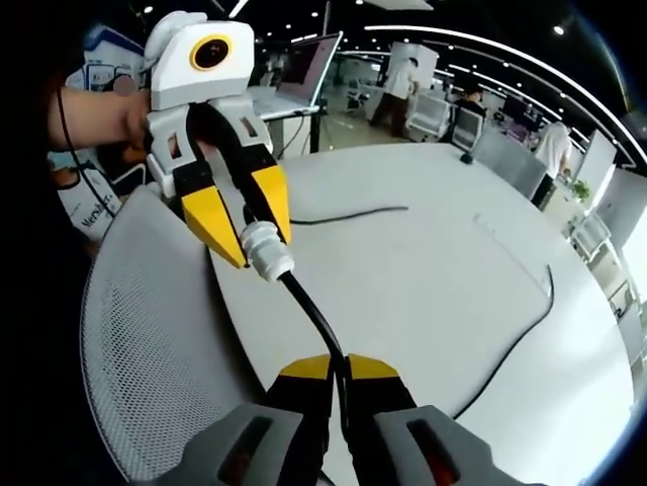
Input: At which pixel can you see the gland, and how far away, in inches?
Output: (265,252), 4.1 inches
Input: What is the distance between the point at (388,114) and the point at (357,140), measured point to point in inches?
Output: ~40.8 inches
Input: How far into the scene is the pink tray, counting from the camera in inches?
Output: This photo doesn't show any pink tray.
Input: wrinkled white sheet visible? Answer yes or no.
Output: no
